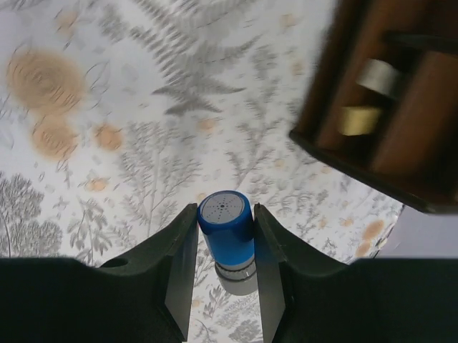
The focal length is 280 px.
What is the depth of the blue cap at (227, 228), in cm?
14.6
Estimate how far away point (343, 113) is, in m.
0.235
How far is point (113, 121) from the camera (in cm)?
22.2
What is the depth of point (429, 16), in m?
0.203
